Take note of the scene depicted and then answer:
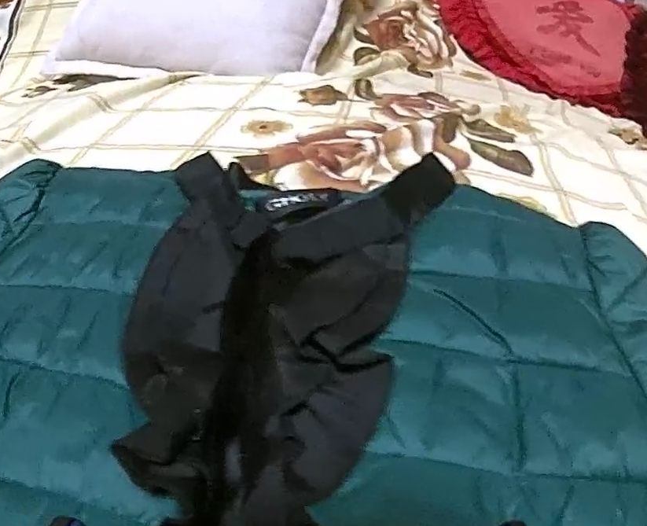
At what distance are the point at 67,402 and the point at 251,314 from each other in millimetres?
80

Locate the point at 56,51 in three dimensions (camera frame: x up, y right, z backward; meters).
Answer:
(0.343, -0.377, -0.593)

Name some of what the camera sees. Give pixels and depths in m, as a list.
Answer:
- bed (182, 107): 0.476 m

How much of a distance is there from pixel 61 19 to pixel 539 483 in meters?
0.90

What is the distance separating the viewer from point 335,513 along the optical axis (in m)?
0.13

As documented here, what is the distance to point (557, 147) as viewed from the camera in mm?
455

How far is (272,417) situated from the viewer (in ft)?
0.50

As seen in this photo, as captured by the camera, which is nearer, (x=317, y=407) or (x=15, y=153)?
(x=317, y=407)

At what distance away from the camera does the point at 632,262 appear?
23.3cm

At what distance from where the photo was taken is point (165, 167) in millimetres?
363

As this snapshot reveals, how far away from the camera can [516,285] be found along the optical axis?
222 millimetres

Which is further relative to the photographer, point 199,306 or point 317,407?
point 199,306

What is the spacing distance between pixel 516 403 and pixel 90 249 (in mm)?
213

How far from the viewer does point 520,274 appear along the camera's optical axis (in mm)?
227

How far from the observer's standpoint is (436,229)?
251mm

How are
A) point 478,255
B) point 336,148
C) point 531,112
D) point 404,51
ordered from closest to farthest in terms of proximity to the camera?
point 478,255 → point 336,148 → point 531,112 → point 404,51

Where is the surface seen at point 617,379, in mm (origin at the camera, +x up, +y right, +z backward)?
(-42, 129, -177)

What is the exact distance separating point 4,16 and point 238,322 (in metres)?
0.87
